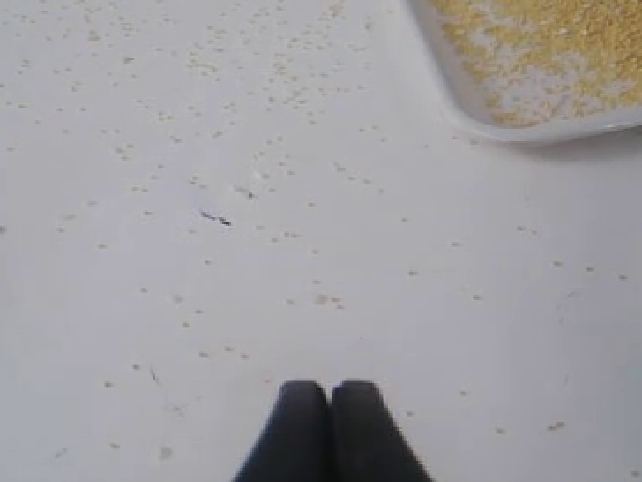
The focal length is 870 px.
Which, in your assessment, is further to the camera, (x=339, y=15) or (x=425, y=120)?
(x=339, y=15)

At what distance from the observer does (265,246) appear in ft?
1.005

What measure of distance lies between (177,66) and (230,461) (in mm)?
198

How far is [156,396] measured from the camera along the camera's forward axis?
269mm

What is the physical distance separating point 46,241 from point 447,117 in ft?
0.525

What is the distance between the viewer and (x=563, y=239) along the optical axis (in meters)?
0.296

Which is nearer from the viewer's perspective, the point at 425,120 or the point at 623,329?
the point at 623,329

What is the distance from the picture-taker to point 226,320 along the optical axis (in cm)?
28.6

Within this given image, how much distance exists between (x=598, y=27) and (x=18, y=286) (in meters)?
0.254

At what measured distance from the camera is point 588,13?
372mm

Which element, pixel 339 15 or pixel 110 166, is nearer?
pixel 110 166

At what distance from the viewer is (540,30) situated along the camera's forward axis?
36.8 centimetres

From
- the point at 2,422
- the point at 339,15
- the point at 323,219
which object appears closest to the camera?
the point at 2,422

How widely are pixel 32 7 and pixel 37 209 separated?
0.148 metres

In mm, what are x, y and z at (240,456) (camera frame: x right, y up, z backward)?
(-23, -62, -253)

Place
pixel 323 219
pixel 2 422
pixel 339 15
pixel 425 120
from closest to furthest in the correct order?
pixel 2 422
pixel 323 219
pixel 425 120
pixel 339 15

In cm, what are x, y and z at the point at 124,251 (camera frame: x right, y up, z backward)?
(-7.1, -0.4, -31.1)

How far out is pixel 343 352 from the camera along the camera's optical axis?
0.896 ft

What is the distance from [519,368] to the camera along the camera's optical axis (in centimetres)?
26.3

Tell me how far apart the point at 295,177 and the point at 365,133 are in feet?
0.118

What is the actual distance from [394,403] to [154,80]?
0.194 metres

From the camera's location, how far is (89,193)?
334mm

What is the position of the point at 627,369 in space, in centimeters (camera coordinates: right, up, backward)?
(9.0, -3.8, -26.0)
